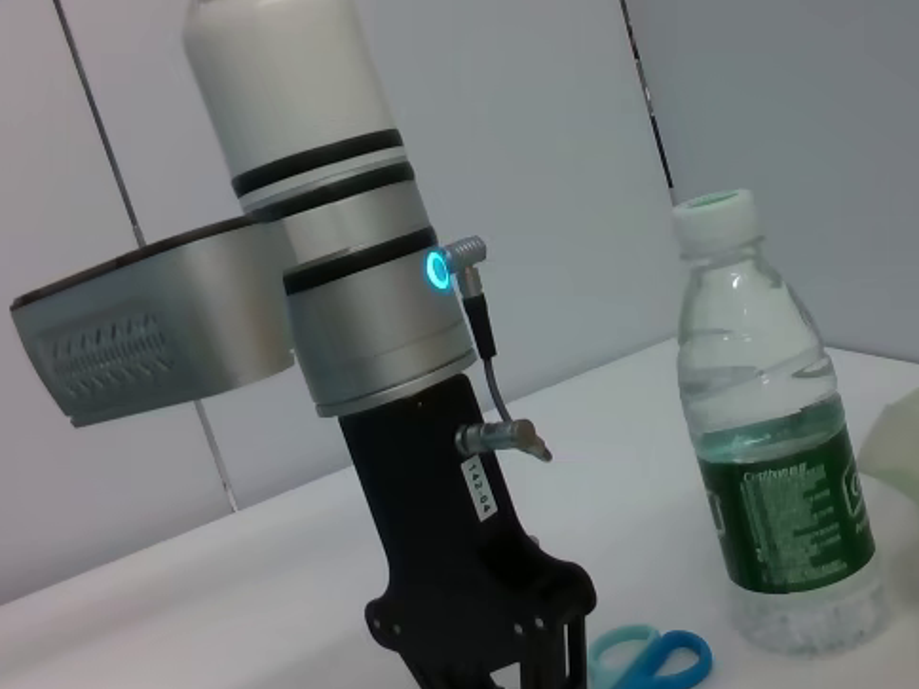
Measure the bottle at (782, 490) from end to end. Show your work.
Physical size ≈ 17.8 cm
Edges: (713, 196), (820, 653)
Size in pixels = sqrt((820 - 713)^2 + (653 - 196)^2) = 469 px
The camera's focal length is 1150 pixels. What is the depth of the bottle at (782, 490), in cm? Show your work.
Depth = focal length * physical size / size in pixels = 1150 * 17.8 / 469 = 43.6 cm
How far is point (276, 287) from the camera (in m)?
0.363
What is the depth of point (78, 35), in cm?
77.3
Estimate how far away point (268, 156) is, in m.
0.358
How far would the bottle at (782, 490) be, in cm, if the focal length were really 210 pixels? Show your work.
Depth = focal length * physical size / size in pixels = 210 * 17.8 / 469 = 8.0 cm
